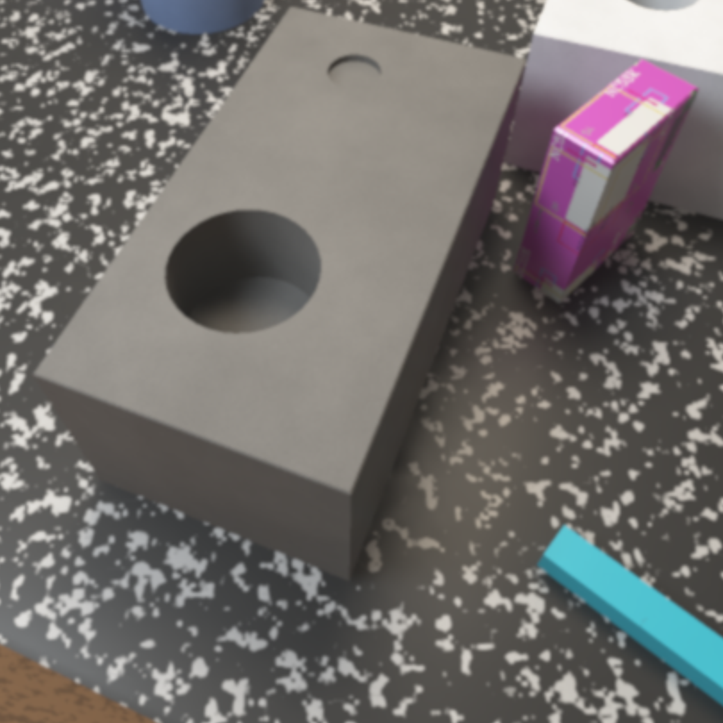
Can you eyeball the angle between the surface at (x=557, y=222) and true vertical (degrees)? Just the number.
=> 0
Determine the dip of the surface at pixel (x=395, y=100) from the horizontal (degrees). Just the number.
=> 0
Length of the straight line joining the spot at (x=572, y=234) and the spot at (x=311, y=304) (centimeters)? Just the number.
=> 11.0
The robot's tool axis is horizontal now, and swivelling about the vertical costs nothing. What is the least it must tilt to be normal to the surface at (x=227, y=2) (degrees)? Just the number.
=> 2
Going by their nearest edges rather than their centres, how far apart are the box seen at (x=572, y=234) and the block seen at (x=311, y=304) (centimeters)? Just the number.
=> 1.7
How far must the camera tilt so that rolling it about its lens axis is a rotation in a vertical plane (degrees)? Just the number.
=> 59
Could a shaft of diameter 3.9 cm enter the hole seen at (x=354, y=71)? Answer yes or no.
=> no
